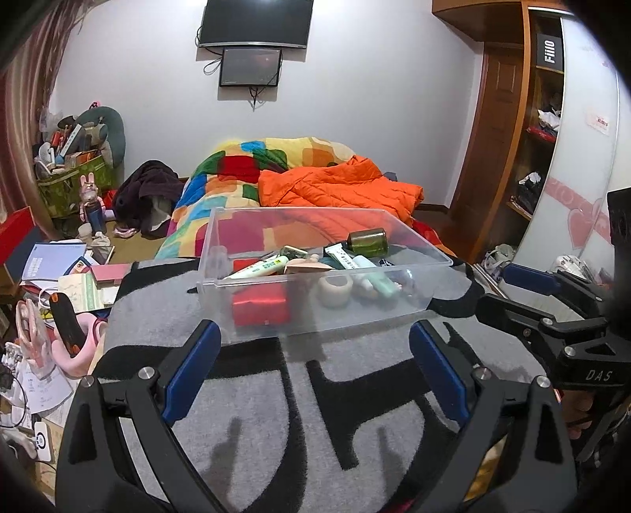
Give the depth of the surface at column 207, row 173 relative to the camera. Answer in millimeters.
about 771 mm
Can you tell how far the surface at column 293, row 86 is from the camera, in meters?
about 1.404 m
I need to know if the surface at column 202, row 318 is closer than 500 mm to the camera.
yes
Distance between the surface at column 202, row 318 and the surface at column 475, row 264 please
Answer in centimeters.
about 170.9 cm
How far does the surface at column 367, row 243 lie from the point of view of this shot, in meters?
about 0.337 m
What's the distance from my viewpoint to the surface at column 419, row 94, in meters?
about 1.601 m
